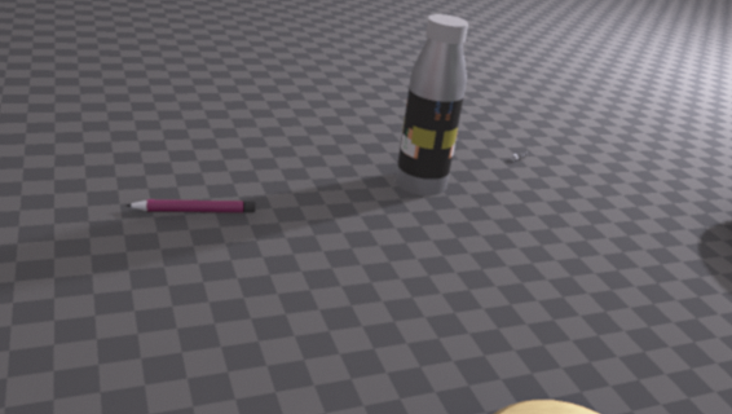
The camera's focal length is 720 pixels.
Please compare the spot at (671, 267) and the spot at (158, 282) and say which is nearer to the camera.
It looks like the spot at (158, 282) is nearer.
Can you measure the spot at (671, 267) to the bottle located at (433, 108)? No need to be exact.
~22 centimeters
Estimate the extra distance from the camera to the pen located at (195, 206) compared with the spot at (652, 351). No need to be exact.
The gap is 8 centimeters.
